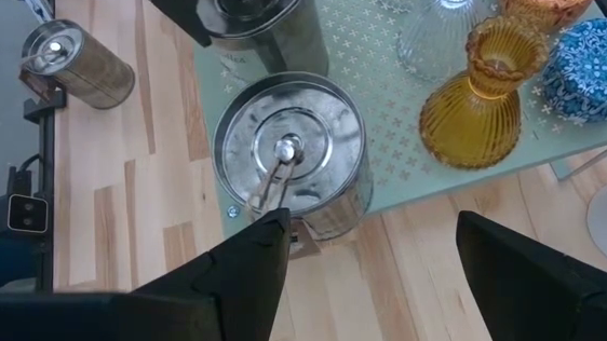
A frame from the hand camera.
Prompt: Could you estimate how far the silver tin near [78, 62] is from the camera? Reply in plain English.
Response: Looks like 39.7cm.

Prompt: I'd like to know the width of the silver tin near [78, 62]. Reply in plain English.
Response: 6.7cm or so.

